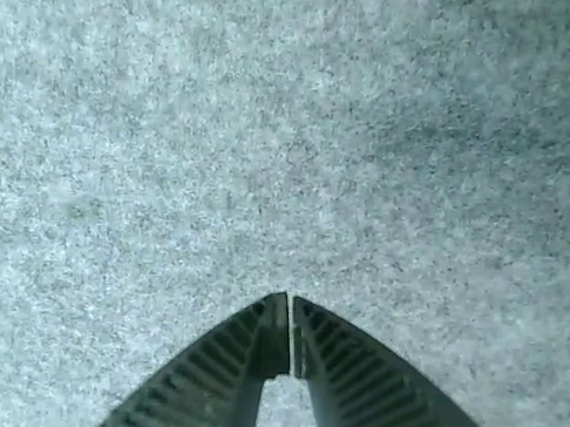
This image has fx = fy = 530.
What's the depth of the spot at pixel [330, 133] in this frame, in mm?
178 mm
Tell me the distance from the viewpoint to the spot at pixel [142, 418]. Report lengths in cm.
9.0 cm
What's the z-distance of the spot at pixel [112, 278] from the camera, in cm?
20.8 cm
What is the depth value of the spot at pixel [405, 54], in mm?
168 mm
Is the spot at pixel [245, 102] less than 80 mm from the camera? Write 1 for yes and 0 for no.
0
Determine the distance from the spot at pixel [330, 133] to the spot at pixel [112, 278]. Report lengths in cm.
10.1 cm
